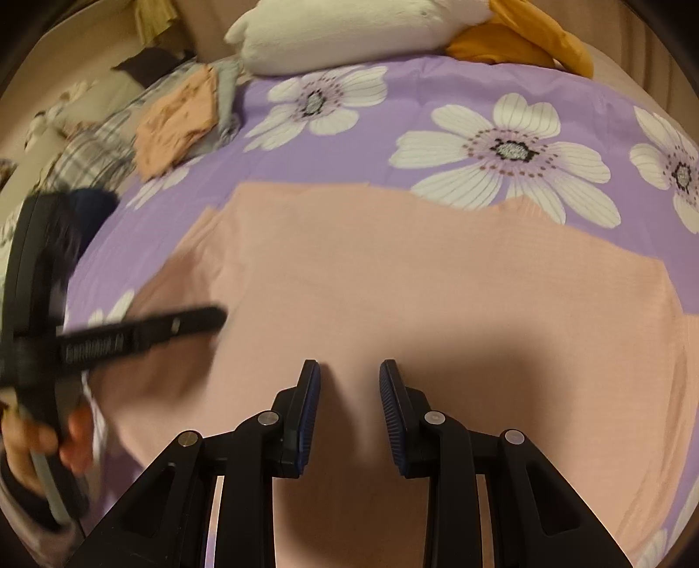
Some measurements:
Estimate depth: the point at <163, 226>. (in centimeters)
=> 29.2 centimeters
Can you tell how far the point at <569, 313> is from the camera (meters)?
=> 0.115 meters
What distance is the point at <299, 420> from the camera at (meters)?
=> 0.078 meters
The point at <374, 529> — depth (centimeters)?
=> 8.6 centimeters
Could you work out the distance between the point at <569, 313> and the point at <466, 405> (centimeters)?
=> 8.3 centimeters
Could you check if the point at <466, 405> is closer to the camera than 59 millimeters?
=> Nope
